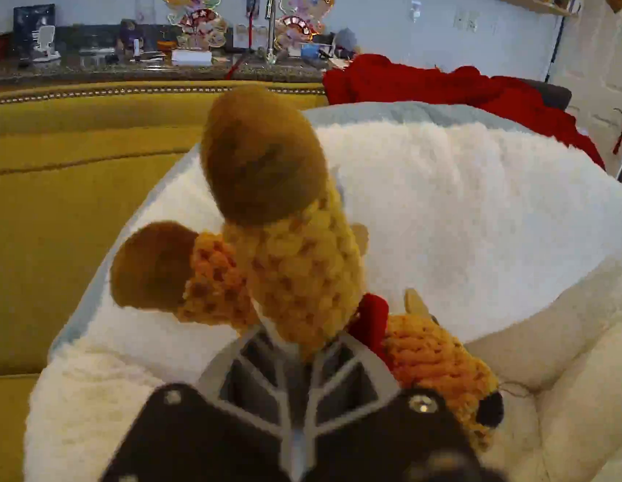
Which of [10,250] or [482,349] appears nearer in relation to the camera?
[482,349]

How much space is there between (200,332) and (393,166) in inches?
6.04

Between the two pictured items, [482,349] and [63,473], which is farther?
[482,349]

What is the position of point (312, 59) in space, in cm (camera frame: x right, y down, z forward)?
(1.4, -83.1, 156.4)

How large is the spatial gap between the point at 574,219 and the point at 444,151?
0.421ft

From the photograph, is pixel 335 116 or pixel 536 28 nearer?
pixel 335 116

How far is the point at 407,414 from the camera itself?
0.073 metres

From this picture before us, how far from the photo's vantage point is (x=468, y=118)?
23.5cm

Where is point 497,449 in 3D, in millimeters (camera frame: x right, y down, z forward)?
(168, 188, 296)

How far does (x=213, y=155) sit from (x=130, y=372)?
6.60 inches

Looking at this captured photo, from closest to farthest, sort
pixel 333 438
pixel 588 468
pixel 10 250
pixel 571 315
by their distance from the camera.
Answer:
pixel 333 438
pixel 588 468
pixel 571 315
pixel 10 250

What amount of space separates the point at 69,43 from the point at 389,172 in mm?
1771

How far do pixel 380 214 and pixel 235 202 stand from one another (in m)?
0.147

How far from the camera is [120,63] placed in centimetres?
106.8

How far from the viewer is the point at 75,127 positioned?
0.527 m

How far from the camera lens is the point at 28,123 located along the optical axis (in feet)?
1.660

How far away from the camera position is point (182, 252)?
0.107 metres

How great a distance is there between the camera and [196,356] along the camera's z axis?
210mm

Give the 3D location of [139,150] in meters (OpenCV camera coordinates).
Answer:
(-0.225, -0.119, 0.444)

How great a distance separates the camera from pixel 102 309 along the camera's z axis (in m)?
0.193

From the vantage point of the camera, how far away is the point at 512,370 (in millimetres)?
344

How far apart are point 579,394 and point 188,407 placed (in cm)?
34.4

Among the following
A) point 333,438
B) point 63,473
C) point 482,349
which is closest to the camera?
point 333,438
